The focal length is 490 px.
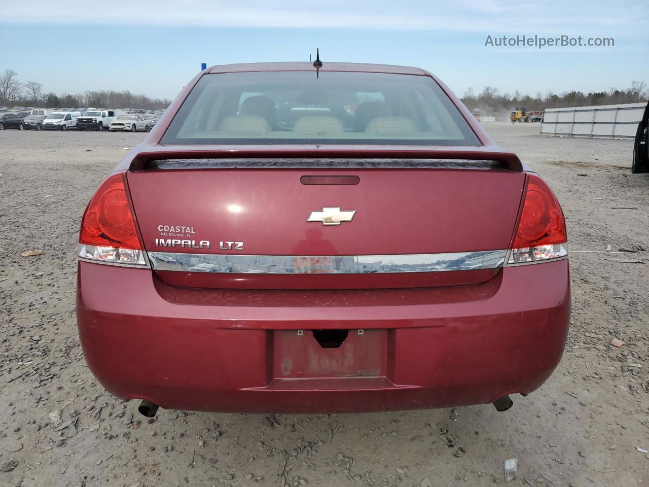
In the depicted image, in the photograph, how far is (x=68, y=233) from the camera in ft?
18.4

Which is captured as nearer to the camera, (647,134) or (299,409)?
(299,409)

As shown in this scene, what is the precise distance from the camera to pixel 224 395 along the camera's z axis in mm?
1657

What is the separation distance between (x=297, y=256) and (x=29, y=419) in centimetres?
162

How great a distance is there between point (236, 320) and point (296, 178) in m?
0.50

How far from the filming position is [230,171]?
164 cm

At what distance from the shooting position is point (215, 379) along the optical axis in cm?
163

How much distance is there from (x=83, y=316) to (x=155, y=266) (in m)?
0.33

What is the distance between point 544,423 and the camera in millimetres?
2314

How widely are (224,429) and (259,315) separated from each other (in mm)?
950

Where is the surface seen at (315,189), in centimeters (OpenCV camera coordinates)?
(-3, -17, 160)

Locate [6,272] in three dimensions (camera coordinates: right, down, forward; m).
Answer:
(-2.73, 0.25, 4.25)

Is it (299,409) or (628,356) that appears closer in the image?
(299,409)

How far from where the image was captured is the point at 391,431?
2252mm

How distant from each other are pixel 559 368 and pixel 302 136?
202 centimetres

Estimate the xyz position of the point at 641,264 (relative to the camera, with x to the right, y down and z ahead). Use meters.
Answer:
(2.95, 0.19, 4.59)

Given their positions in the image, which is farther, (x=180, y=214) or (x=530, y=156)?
(x=530, y=156)

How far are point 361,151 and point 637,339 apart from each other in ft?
8.27

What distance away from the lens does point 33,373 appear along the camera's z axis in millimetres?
2684

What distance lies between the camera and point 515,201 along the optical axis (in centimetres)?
169

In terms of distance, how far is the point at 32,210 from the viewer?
6.91 m

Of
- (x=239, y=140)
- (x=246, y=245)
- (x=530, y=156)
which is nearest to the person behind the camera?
(x=246, y=245)

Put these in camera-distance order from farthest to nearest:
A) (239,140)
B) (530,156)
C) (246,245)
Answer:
(530,156) > (239,140) > (246,245)
